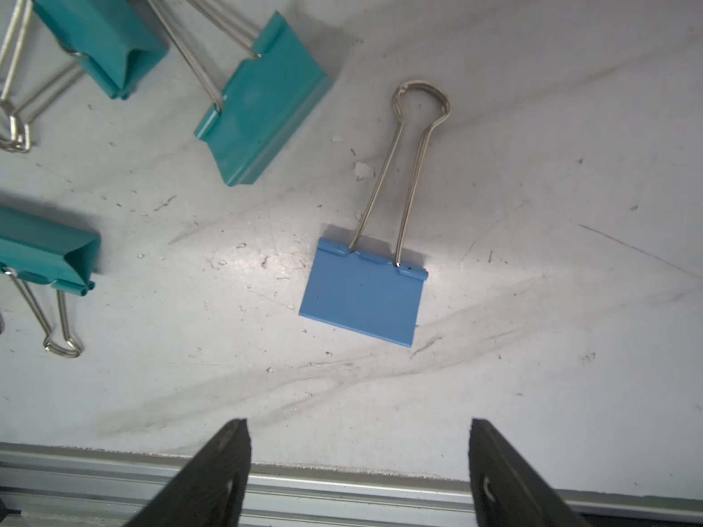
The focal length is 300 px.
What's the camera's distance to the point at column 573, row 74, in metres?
Approx. 0.106 metres
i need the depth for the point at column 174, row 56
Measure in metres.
Approx. 0.115 metres
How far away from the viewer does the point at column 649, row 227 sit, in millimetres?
Approx. 125 millimetres
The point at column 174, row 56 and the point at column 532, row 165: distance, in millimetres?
Approx. 143 millimetres
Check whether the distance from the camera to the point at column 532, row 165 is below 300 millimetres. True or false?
True
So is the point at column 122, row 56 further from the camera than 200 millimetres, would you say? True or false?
False
